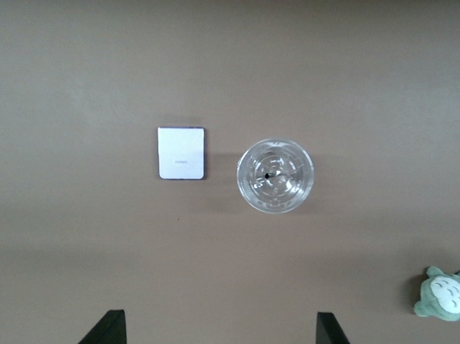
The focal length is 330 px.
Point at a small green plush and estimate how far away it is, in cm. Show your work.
Location: (449, 299)
Edges: (445, 319), (453, 275)
Apparent span = sqrt((453 - 445)^2 + (319 - 275)^2) = 45 px
Actual span: about 7.7 cm
Distance from the camera = focal length * actual span / apparent span = 330 * 7.7 / 45 = 56.5 cm
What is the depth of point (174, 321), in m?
0.611
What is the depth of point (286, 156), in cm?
41.9
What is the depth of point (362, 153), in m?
0.557
